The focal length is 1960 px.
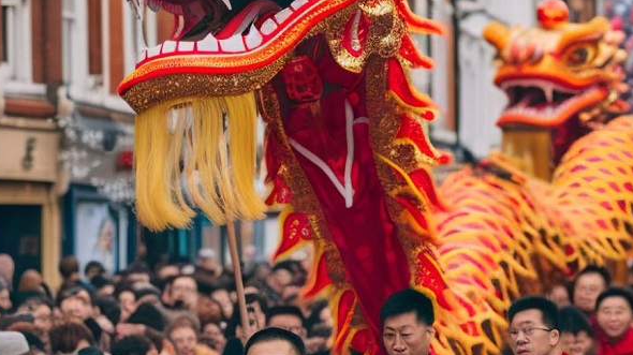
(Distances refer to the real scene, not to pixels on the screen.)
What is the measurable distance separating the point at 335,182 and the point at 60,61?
598 inches

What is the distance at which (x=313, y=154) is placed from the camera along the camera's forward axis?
8372 mm

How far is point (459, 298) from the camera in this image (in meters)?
9.71

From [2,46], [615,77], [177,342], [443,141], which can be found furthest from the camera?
[443,141]

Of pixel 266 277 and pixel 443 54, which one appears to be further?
pixel 443 54

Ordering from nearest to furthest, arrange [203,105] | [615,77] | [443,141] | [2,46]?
[203,105] < [615,77] < [2,46] < [443,141]

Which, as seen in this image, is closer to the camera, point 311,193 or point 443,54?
point 311,193

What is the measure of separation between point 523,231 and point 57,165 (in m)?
12.7

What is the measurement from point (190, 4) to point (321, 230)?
4.68 feet

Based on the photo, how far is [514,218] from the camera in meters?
11.2

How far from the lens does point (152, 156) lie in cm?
755

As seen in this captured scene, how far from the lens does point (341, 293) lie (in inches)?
349

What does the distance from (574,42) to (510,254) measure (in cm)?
503

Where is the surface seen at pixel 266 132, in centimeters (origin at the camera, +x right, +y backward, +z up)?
(-21, -836, 19)

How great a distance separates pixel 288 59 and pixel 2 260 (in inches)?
409

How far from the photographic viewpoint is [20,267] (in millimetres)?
22922

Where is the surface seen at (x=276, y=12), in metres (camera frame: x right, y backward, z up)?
(-0.15, -7.61, 0.64)

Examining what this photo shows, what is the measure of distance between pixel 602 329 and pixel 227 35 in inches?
112

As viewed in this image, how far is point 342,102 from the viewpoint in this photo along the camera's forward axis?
8.29 meters

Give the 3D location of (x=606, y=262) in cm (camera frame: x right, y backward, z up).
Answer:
(204, -1373, -60)

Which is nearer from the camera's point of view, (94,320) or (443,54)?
(94,320)

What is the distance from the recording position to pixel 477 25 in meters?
46.7

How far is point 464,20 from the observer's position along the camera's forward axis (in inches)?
1757
